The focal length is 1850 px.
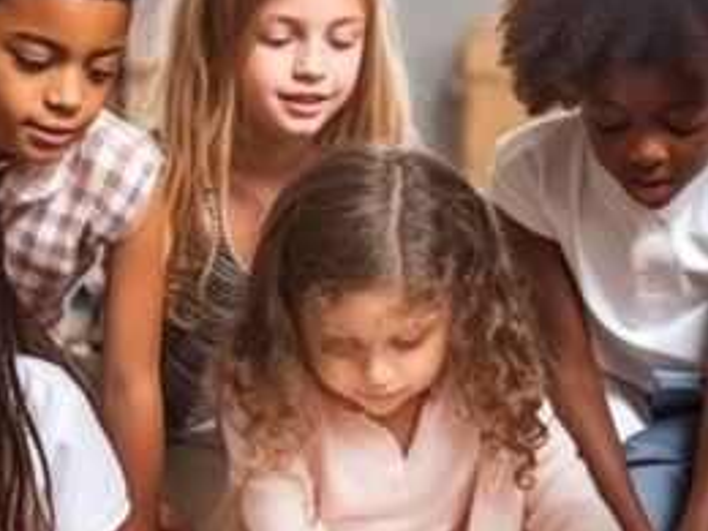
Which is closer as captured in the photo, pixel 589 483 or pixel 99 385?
pixel 589 483

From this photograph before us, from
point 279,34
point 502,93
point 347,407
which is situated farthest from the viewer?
point 502,93

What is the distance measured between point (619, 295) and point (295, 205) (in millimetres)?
382

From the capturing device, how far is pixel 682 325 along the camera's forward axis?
1.58 meters

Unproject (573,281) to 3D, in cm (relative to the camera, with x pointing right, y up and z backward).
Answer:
(19, -1, -157)

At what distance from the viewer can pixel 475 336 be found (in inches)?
51.2

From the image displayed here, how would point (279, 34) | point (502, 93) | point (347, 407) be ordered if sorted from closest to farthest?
point (347, 407)
point (279, 34)
point (502, 93)

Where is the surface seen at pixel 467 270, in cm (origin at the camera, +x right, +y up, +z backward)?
(8, 0, -130)

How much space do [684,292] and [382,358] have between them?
16.7 inches

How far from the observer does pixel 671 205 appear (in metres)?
1.54

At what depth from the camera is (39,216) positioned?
1501 millimetres

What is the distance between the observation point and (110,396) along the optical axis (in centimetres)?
154

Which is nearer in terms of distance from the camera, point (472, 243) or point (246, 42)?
point (472, 243)

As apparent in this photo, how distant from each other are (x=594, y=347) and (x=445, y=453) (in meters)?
0.35

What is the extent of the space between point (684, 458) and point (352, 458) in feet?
1.28

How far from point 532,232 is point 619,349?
13 cm

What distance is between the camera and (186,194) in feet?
5.47

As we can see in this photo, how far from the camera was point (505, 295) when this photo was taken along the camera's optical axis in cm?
132

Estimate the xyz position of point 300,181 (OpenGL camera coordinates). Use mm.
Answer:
(-38, 60, -1341)

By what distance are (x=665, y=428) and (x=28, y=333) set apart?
588 mm

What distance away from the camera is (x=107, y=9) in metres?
1.40

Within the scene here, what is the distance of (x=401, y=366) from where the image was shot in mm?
1242

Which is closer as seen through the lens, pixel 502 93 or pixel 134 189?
pixel 134 189
